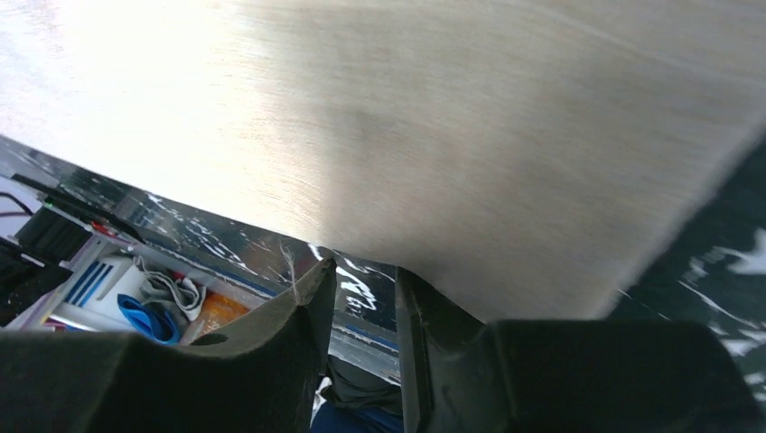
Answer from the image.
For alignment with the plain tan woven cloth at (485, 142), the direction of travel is right.
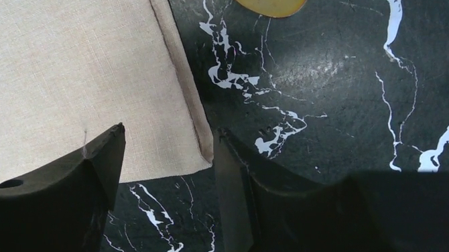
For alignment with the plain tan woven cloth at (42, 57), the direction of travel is left.
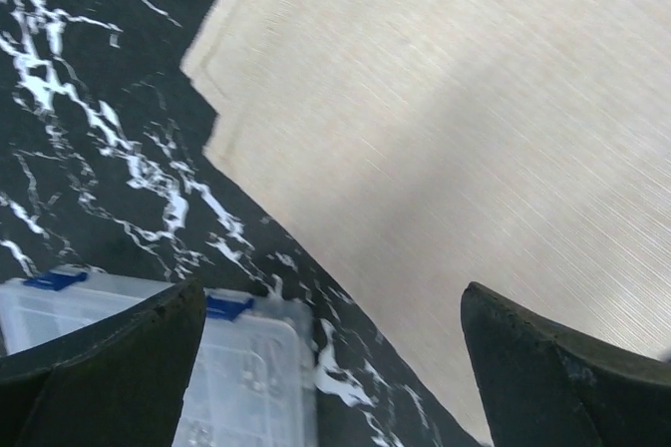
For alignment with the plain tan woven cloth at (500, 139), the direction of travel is right.
